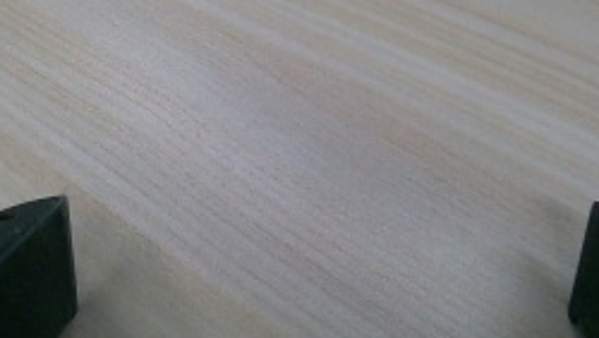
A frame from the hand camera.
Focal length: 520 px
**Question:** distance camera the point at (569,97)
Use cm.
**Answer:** 12.6

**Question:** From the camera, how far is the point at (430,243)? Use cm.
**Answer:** 10.7

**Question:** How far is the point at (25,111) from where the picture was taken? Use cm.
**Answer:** 11.6

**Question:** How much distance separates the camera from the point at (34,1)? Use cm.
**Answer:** 13.2

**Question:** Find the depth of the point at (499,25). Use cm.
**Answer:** 13.5

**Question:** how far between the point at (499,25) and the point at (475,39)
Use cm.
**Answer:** 0.8

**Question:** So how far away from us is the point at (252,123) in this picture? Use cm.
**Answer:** 11.8

